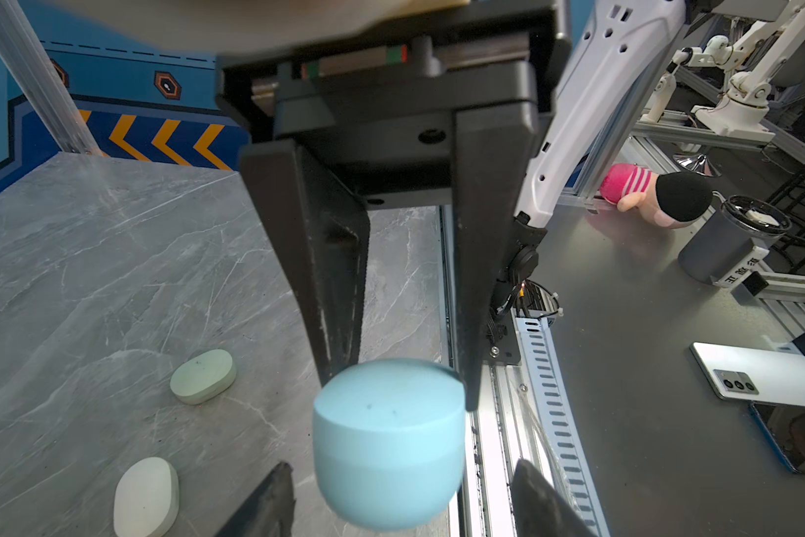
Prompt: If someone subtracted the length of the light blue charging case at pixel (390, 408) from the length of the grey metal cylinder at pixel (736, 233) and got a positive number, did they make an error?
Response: no

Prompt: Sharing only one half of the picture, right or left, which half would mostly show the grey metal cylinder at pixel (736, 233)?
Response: right

